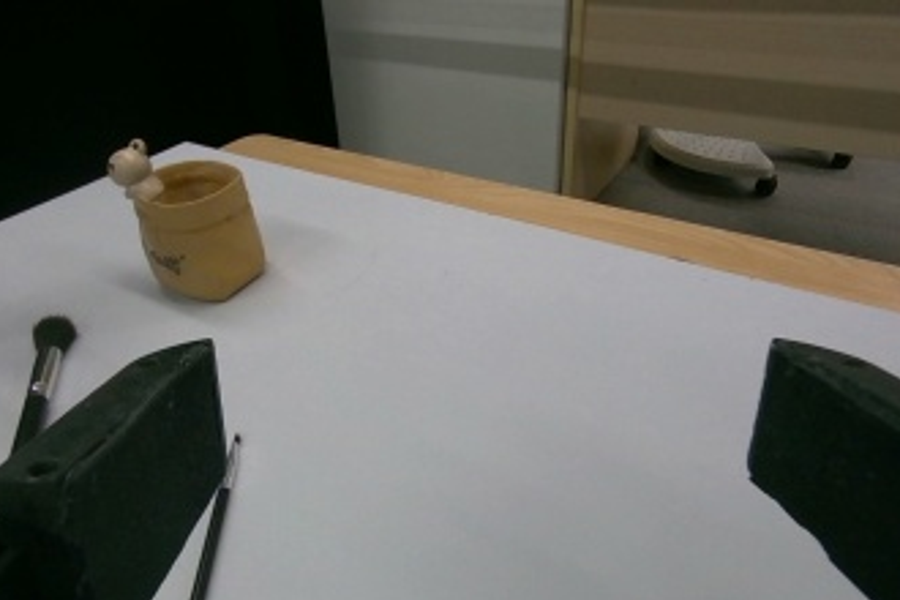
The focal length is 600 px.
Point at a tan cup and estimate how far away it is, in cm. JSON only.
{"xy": [197, 225], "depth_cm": 38.3}
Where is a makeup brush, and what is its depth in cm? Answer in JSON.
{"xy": [53, 334], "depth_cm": 38.3}
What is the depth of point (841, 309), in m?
0.36
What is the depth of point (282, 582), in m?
0.25
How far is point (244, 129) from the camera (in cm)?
138.0
